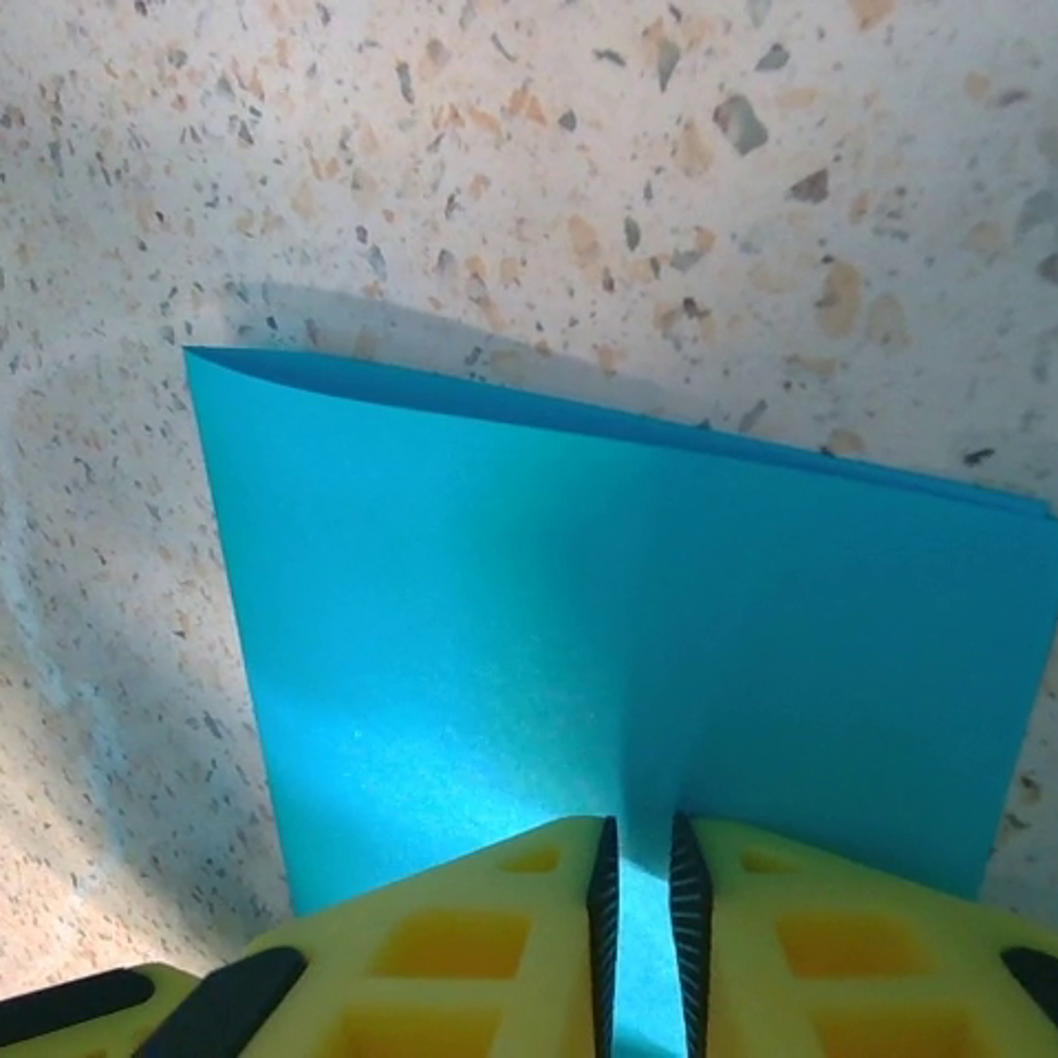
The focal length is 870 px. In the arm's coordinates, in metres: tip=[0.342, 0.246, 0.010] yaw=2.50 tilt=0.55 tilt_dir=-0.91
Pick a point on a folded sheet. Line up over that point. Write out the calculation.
Folded sheet: at (633, 596)
Where the gripper would land: (651, 855)
Gap right in the image ≈ -0.001 m
Gap up in the image ≈ 0.031 m
Image right, in the arm's axes = (cos(yaw), sin(yaw)) = (cos(2.50), sin(2.50)) = (-0.801, 0.598)
Image up, in the arm's axes = (-sin(yaw), cos(yaw)) = (-0.598, -0.801)
Move = gap right × image right + gap up × image up = -0.001 × (-0.801, 0.598) + 0.031 × (-0.598, -0.801) = (-0.018, -0.025) m
Goal = tip + move = (0.342, 0.246) + (-0.018, -0.025) = (0.324, 0.221) m
Distance to move = √((-0.018)² + (-0.025)²) = 0.031 m
Lined up already (within 0.02 m)? 0.031 ≥ 0.02, so no
